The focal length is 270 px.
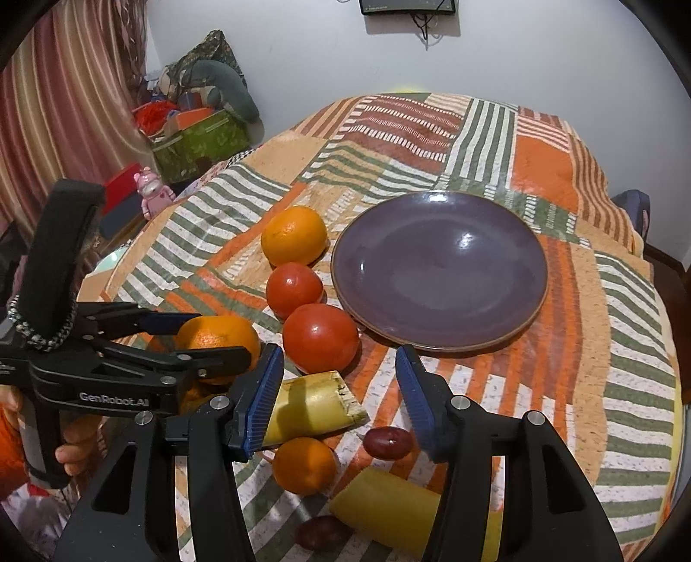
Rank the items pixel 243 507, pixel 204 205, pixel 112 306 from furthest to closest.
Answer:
pixel 204 205 > pixel 112 306 > pixel 243 507

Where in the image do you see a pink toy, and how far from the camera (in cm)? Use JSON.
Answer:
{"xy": [153, 193], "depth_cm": 71.7}

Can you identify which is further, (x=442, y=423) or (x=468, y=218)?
(x=468, y=218)

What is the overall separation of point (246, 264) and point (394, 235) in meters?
0.160

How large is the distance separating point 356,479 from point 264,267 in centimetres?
22.0

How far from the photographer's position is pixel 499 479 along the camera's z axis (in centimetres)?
9.7

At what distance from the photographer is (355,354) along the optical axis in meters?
0.167

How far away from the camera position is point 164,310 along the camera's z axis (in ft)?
0.746

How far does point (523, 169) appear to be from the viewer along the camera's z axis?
0.985 feet

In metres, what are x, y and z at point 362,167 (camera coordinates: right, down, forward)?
(0.035, -0.176, 0.368)

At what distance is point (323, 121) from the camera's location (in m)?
0.429

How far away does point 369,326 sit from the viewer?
182 mm

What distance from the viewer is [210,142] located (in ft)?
3.831

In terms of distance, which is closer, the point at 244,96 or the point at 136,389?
the point at 136,389

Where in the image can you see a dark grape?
(322,533)

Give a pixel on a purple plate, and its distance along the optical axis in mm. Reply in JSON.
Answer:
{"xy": [441, 268], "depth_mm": 218}

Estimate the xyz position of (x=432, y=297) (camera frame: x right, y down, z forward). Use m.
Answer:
(0.074, 0.008, 0.202)

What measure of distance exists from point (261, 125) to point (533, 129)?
1.483m

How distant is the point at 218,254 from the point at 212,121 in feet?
4.362

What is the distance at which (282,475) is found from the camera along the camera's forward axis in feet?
0.359
